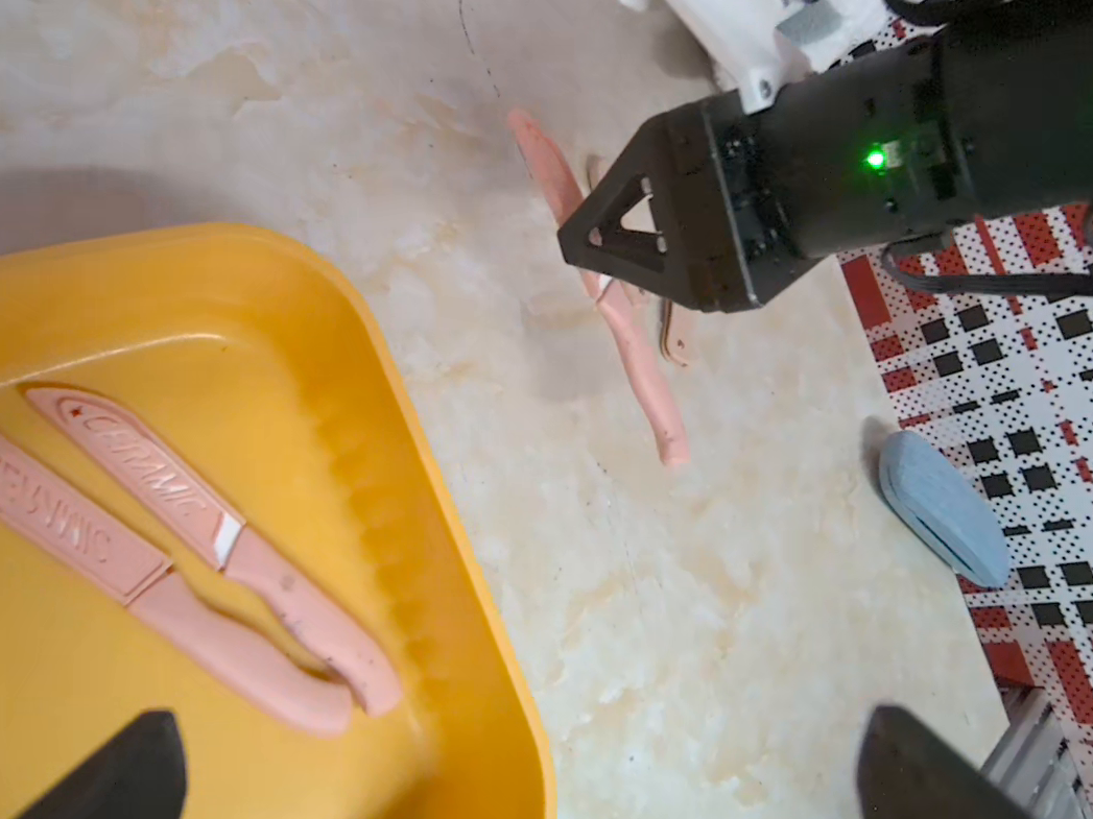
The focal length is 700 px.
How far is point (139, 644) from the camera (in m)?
0.242
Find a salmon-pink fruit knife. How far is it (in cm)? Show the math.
Location: (100, 426)
Endpoints: (58, 387), (399, 700)
Size in pixels = √((399 - 58)² + (700 - 387)²) = 463 px
Actual size ≈ 16.9 cm
Depth = focal length × actual size / size in pixels = 700 × 16.9 / 463 = 25.6 cm
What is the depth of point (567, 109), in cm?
47.0
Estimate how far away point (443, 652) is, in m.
0.273
